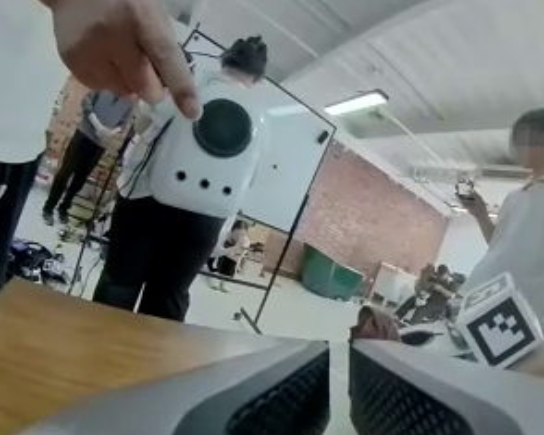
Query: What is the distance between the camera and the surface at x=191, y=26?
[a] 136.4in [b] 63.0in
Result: a
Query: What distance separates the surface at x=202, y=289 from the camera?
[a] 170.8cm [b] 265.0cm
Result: b
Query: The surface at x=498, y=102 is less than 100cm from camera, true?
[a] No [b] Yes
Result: a
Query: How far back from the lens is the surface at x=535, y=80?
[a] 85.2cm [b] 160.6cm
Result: b
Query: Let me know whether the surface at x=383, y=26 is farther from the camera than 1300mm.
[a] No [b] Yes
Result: b
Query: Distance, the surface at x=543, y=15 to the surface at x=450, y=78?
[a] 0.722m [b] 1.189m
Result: b
